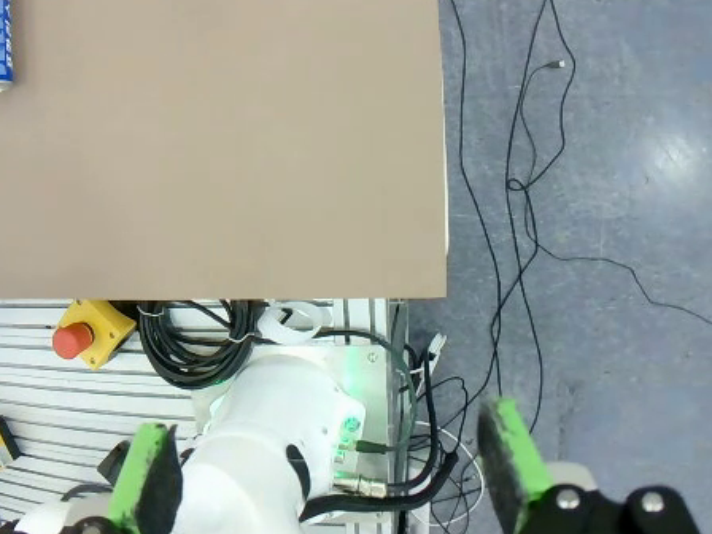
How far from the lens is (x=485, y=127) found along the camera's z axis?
50.67 inches

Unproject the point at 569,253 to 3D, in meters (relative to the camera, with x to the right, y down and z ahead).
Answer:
(0.515, -0.033, 1.316)

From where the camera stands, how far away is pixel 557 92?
124.9 cm

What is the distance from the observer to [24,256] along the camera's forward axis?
527mm

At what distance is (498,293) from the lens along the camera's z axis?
4.445 ft

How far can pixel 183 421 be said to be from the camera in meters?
0.696

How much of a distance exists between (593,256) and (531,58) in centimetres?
49.6

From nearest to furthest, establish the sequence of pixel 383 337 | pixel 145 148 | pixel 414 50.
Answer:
pixel 414 50, pixel 145 148, pixel 383 337

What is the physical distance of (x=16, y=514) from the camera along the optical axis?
78.6 centimetres

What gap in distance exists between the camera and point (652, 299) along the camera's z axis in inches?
51.58

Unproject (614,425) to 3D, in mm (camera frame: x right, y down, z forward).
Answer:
(690, 419, 1384)

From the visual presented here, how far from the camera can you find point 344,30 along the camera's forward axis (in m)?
0.448

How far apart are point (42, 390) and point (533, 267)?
1.080m

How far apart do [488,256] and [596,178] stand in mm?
325

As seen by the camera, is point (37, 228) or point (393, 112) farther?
point (37, 228)

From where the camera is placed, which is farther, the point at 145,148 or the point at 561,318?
the point at 561,318

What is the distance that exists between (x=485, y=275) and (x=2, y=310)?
1039mm
